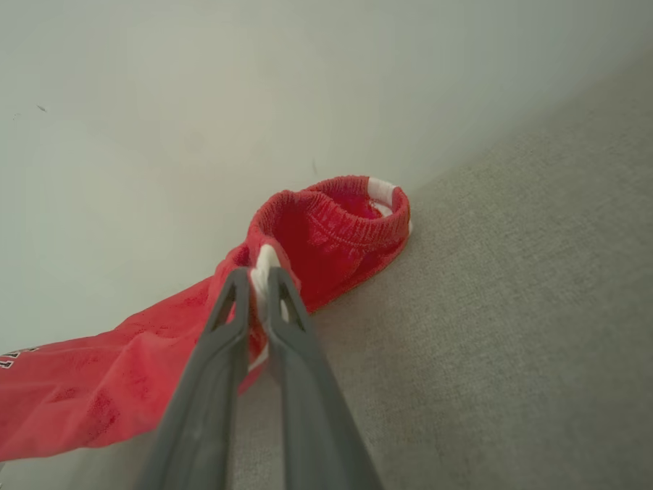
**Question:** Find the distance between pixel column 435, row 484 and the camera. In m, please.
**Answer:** Approximately 0.119 m.

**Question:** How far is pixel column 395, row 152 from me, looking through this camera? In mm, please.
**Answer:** Its depth is about 379 mm.

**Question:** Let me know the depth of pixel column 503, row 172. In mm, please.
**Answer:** About 208 mm.

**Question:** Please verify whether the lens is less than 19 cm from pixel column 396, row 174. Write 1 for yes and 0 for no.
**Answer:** 0

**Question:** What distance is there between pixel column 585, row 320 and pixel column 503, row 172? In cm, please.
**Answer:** approx 10.0 cm

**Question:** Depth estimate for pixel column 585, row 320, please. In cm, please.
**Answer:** That's 13.2 cm.

